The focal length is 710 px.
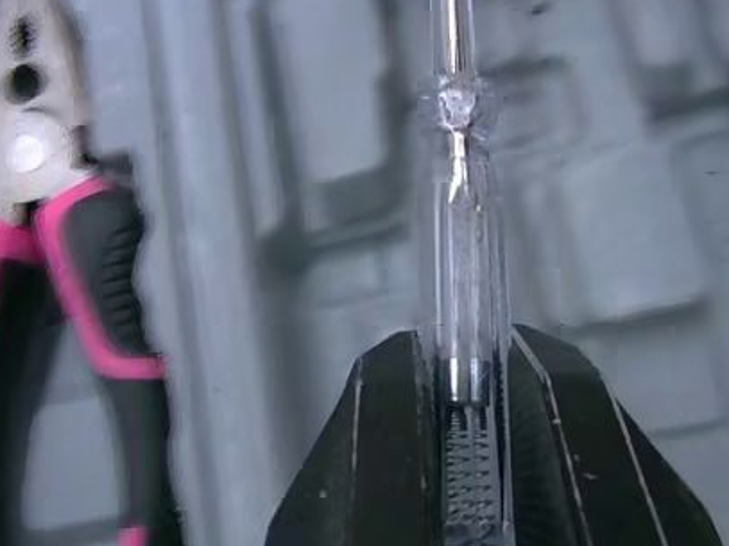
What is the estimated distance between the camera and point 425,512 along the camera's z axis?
6.0cm

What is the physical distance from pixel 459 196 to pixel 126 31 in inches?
3.82

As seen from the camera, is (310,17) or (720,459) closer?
(720,459)

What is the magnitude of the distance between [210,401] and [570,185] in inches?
3.12

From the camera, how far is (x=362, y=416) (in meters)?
0.071

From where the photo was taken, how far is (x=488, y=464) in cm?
9.0

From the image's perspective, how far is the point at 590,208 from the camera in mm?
125

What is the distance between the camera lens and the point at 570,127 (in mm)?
132

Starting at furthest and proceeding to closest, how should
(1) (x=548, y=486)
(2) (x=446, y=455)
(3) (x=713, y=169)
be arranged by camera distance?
(3) (x=713, y=169) → (2) (x=446, y=455) → (1) (x=548, y=486)

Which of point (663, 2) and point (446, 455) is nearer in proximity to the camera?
point (446, 455)

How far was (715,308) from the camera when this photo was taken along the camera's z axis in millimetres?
119

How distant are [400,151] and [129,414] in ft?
0.243

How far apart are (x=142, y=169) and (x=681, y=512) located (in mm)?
128

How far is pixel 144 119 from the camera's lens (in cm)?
15.6

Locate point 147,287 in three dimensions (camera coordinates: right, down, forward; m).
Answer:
(-0.043, 0.003, 0.148)

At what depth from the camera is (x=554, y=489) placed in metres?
0.064

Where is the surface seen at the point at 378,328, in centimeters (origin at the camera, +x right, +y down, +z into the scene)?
(0.3, 1.1, 13.6)
